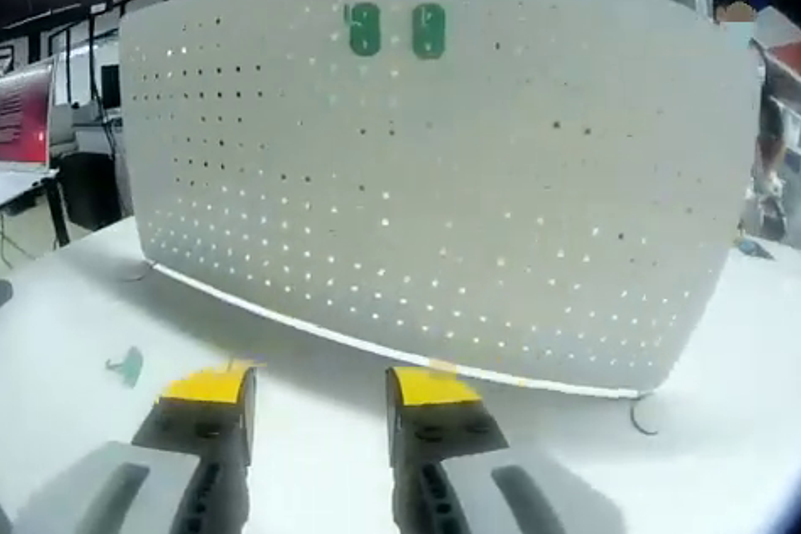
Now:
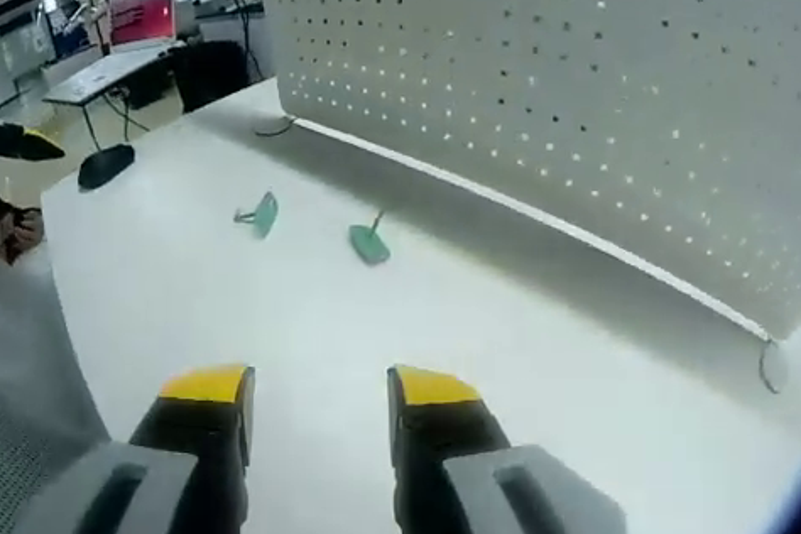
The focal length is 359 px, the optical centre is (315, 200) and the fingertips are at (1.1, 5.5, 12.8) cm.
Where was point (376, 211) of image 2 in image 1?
[227, 358]
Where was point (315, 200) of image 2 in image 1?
[174, 348]
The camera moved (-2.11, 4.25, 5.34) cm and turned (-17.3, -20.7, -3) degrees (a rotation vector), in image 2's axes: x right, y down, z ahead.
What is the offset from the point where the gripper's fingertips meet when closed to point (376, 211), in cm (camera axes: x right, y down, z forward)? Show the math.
Same point in image 1: (227, 358)
Lens distortion: too large to triangulate
Estimated depth ≈ 33.1 cm
Right of the camera = (x - centre x) × depth / focal length = (376 - 315) × 33.1 / 359 = 5.6 cm
Down from the camera = (y - centre y) × depth / focal length = (211 - 200) × 33.1 / 359 = 1.0 cm
Offset = (right, down, depth) - fingertips = (5.6, 1.0, 33.1) - (1.1, 5.5, 12.8) = (4.5, -4.5, 20.3) cm
Is that point where the fingertips would close? no
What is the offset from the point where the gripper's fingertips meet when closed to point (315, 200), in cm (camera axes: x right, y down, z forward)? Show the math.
Same point in image 1: (174, 348)
Lens distortion: too large to triangulate
Estimated depth ≈ 35.8 cm
Right of the camera = (x - centre x) × depth / focal length = (315 - 315) × 35.8 / 359 = 0.0 cm
Down from the camera = (y - centre y) × depth / focal length = (200 - 200) × 35.8 / 359 = 0.0 cm
Offset = (right, down, depth) - fingertips = (0.0, 0.0, 35.8) - (1.1, 5.5, 12.8) = (-1.1, -5.5, 23.0) cm
Is that point where the fingertips would close? no
